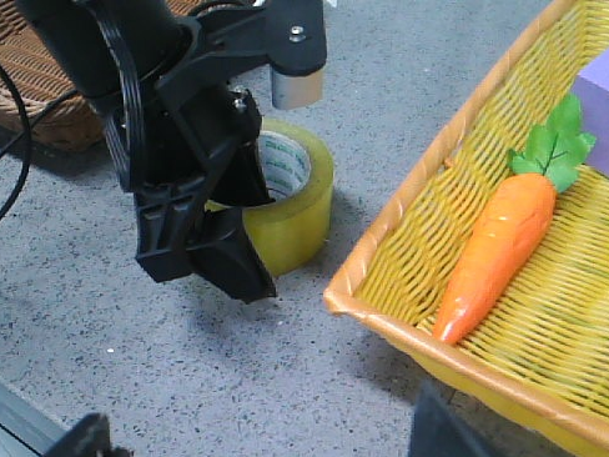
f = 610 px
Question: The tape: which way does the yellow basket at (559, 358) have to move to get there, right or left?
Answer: left

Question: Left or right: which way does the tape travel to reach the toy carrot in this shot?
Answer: right

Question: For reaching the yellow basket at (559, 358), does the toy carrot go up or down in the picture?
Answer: down

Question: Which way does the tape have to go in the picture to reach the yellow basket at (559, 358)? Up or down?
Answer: down

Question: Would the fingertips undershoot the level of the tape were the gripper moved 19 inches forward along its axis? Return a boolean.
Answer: false

